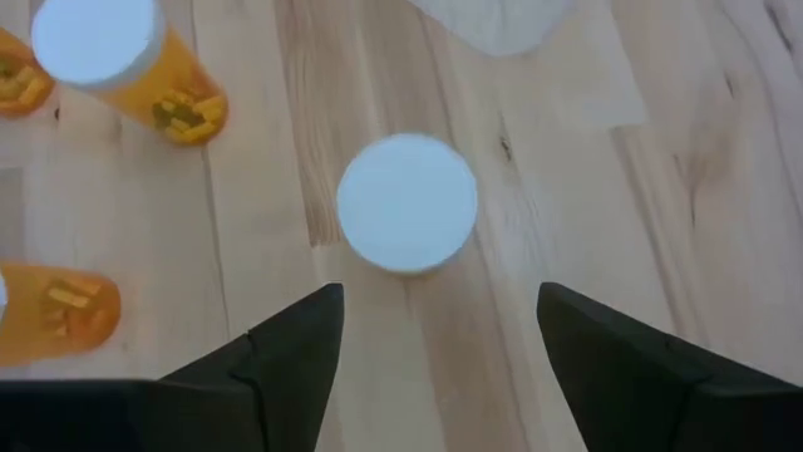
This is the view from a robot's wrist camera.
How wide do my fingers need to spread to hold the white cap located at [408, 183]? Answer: To grasp the white cap located at [408, 183], the gripper must open about 4.4 centimetres.
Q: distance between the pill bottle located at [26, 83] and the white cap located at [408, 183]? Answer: distance from the pill bottle located at [26, 83] to the white cap located at [408, 183] is roughly 21.6 centimetres
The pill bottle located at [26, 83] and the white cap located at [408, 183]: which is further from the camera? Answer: Of the pair the pill bottle located at [26, 83] and the white cap located at [408, 183], the one farther out is the pill bottle.
